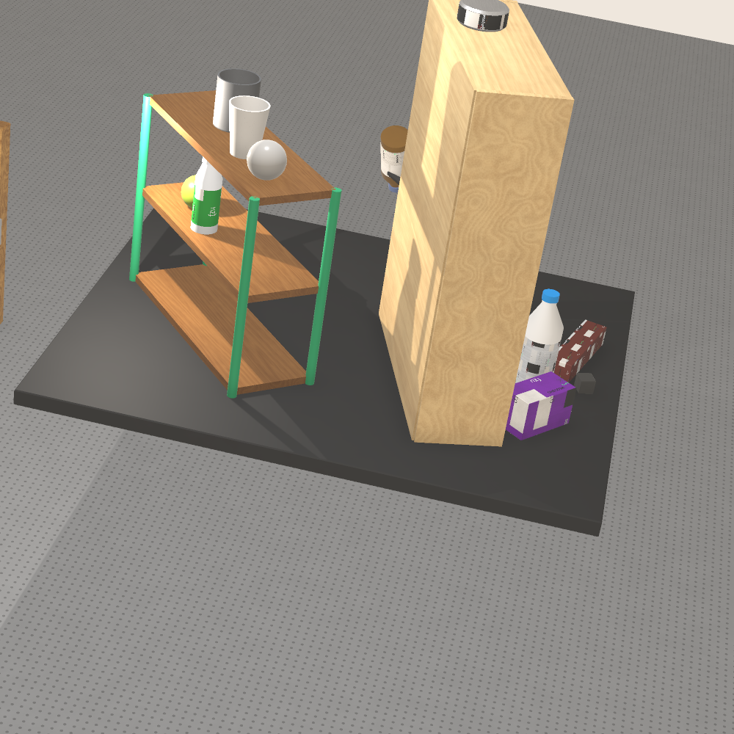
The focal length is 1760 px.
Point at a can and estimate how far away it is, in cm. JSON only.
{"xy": [483, 15], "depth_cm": 290.7}
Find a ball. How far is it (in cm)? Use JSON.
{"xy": [266, 160], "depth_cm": 288.1}
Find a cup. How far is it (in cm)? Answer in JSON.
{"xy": [246, 123], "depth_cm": 294.5}
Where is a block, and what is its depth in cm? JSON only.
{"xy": [584, 383], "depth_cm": 320.6}
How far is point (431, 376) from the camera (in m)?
2.930
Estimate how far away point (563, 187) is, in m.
5.895
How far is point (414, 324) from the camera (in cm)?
303.3
